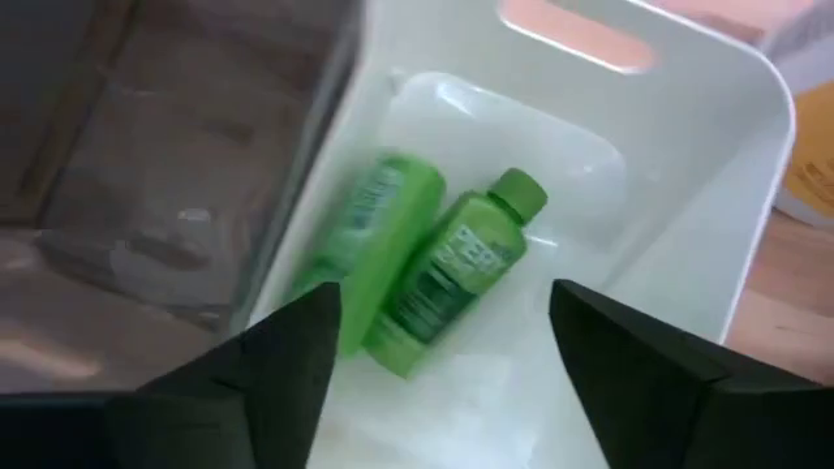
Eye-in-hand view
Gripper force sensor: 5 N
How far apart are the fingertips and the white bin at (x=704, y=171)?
Approximately 0.119 meters.
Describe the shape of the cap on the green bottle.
Short and cylindrical
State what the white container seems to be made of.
It seems to be made of smooth, glossy plastic.
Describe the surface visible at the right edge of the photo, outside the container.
It is a light brown surface that looks like wood.
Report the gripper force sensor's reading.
5 N
